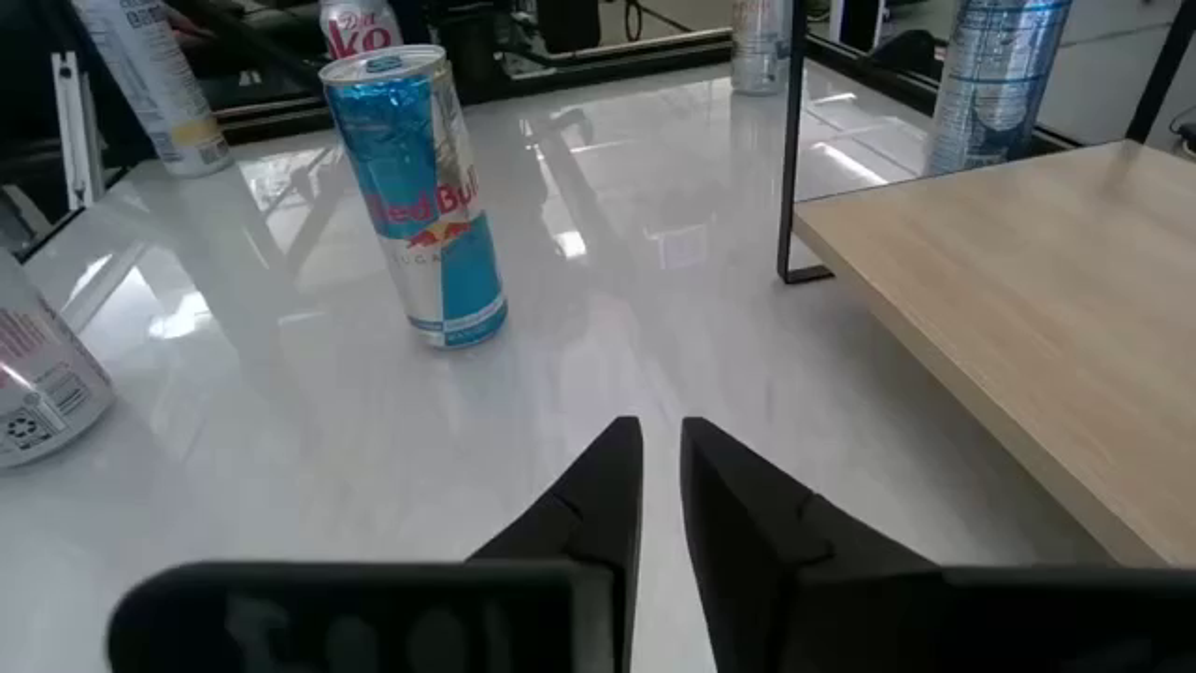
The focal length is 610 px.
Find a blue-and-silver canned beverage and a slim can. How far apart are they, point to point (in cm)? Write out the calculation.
Blue-and-silver canned beverage: pixel (393, 96), depth ~ 23.5 cm
Slim can: pixel (1006, 34), depth ~ 32.0 cm
Gap in the image plane ~ 30.4 cm
Depth gap = 32.0 - 23.5 = 8.5 cm
Distance = sqrt(gap in the image plane**2 + depth gap**2) = sqrt(30.4**2 + 8.5**2) = 31.6 cm
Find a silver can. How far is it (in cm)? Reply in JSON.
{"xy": [350, 38], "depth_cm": 54.4}
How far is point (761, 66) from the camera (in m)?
0.573
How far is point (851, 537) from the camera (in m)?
0.064
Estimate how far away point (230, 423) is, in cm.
28.1
